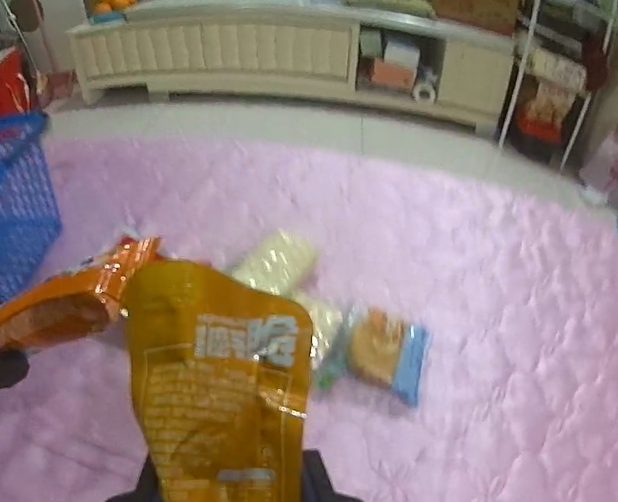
### Tell me how far into the scene the blue-edged cake packet @ (386, 351) sits, measured from the camera. Round it.
11 in

### What's the z-distance of the yellow-brown pouch @ (226, 407) from the camera? Round it.
4 in

### Not the pixel distance, the real one: how far is the spot at pixel (319, 97) from the cream sideboard @ (267, 52)? Round it.
10 in

### How far away from the viewer does the cream sideboard @ (267, 52) sit? Round it.
59 in

